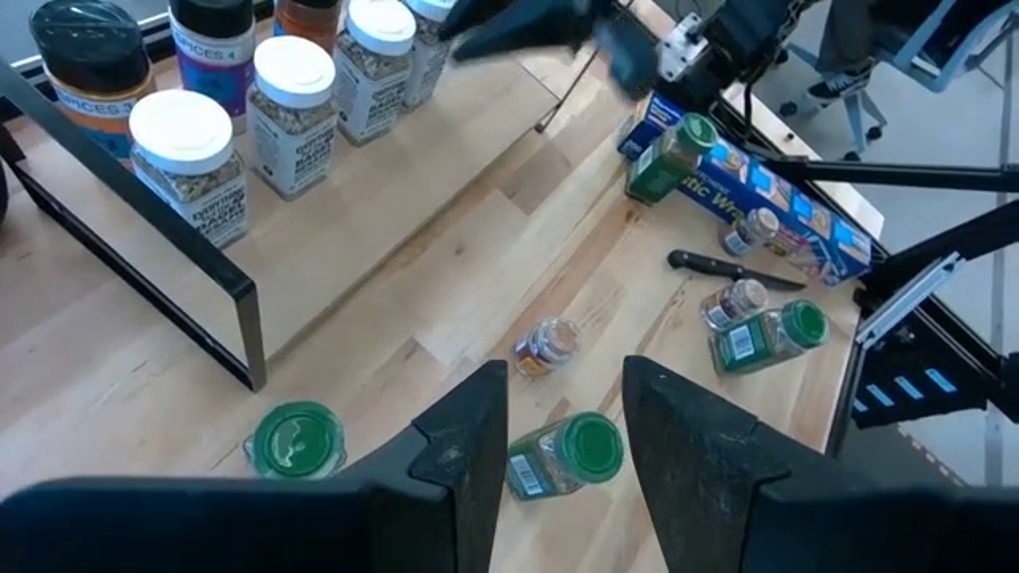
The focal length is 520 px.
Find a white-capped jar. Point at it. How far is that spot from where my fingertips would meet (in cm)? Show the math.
Where the fingertips would meet: at (560, 381), depth ≈ 11.0 cm
White-capped jar: at (292, 110), depth ≈ 30.7 cm
Ahead = object depth - fingertip depth = 30.7 - 11.0 = 19.7 cm
Right of the fingertips ≈ -14.2 cm
Down from the fingertips ≈ -12.7 cm
Total distance = √(ahead² + right² + down²) = √(19.7² + (-14.2)² + (-12.7)²) = 27.4 cm
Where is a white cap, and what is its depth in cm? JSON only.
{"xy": [182, 128], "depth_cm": 25.9}
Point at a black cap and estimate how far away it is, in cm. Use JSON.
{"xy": [86, 34], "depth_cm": 25.6}
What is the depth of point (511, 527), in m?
0.392
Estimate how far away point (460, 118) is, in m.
0.481
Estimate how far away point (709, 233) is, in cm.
62.8
